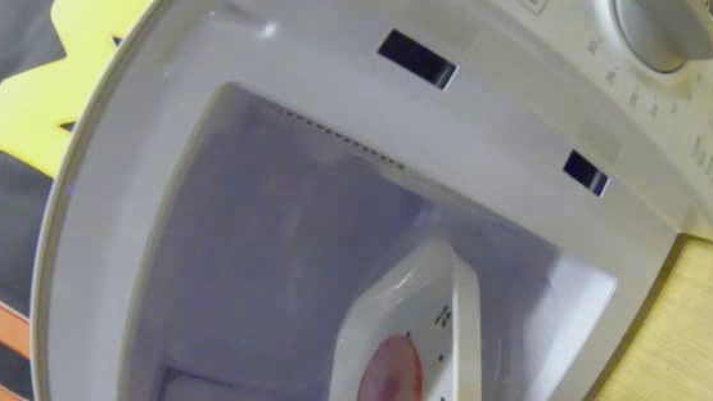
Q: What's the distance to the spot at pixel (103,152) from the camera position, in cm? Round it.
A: 10 cm
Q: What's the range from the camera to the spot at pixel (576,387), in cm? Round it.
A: 16 cm
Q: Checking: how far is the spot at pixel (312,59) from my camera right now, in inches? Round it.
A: 4 in
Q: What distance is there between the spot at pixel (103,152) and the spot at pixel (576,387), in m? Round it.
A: 0.23 m
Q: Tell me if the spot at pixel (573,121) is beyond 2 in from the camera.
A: yes
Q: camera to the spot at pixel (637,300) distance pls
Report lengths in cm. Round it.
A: 16 cm
